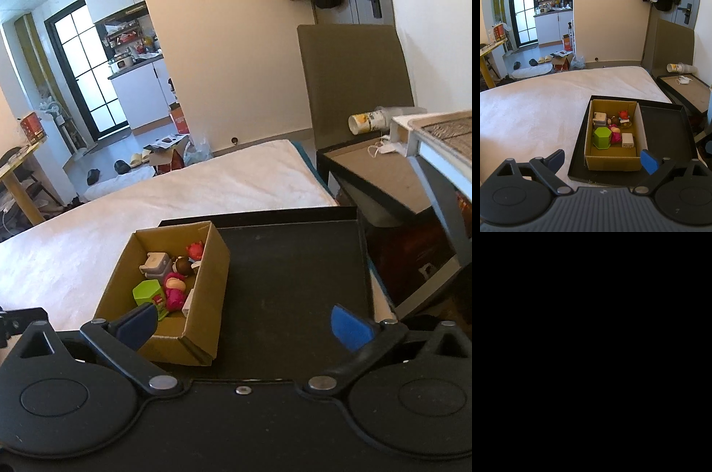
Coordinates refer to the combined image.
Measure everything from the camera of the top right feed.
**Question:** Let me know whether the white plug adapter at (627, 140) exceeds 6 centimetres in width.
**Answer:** no

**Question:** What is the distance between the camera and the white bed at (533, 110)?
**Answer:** 47.1 centimetres

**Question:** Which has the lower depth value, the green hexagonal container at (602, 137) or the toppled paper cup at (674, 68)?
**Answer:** the green hexagonal container

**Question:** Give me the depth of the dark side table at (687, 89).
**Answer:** 62.8 centimetres

